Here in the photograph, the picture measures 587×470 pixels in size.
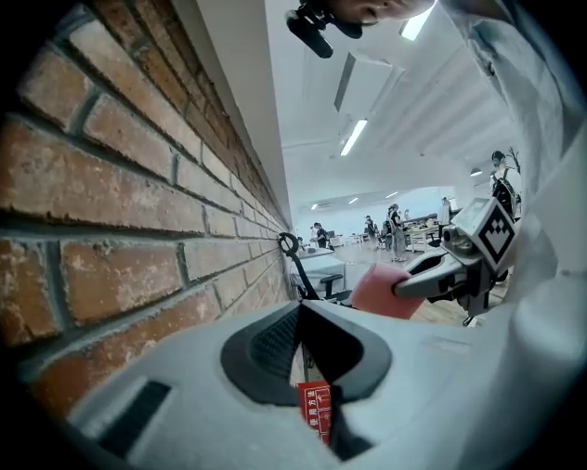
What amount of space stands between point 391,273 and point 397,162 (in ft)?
15.690

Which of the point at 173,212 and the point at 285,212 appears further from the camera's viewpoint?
the point at 285,212

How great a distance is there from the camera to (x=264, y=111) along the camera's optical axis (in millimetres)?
306

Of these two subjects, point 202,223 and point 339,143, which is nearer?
point 202,223

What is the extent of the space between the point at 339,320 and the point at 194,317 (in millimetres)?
166

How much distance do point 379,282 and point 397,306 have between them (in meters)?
0.050

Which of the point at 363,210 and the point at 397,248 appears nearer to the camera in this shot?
the point at 397,248

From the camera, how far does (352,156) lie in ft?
10.897

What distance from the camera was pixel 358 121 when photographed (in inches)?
79.51

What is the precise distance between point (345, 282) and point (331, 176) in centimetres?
306.2

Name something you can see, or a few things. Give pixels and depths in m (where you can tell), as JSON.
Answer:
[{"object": "cloth", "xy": [381, 291], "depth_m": 0.182}, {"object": "box", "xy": [316, 411]}]

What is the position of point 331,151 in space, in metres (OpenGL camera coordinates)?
(0.906, 2.031, -3.056)

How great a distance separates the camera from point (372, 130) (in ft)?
8.374

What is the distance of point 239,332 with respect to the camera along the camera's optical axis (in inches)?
2.56

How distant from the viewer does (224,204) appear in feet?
0.917

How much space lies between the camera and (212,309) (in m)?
0.173

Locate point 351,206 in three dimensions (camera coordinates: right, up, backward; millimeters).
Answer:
(2089, 1029, -4768)

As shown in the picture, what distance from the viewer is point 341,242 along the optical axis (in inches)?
188.00
